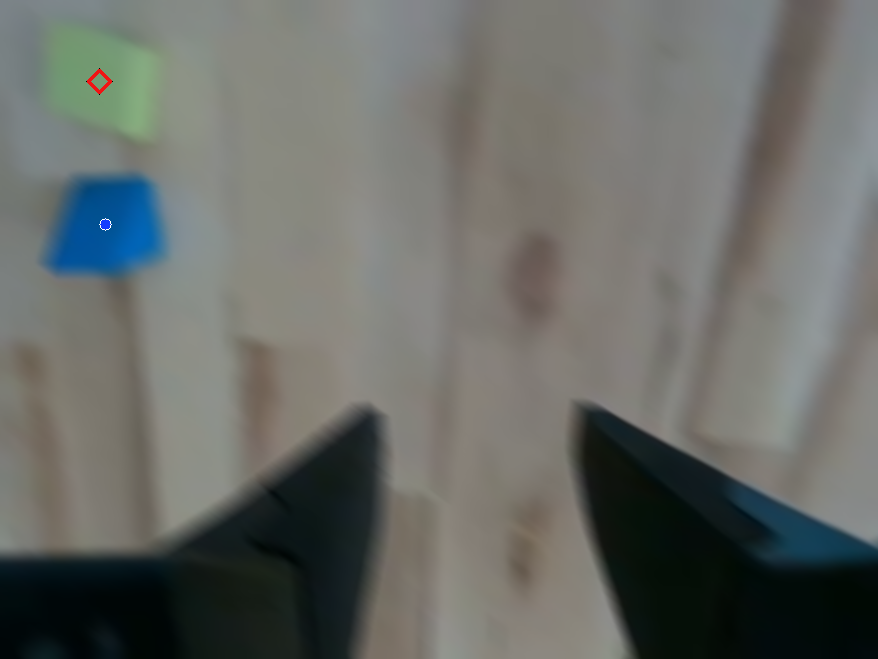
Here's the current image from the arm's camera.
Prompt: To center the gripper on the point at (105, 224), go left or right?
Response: left

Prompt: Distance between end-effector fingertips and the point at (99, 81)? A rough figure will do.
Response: 20 centimeters

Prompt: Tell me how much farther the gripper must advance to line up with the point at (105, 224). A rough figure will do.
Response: 12 centimeters

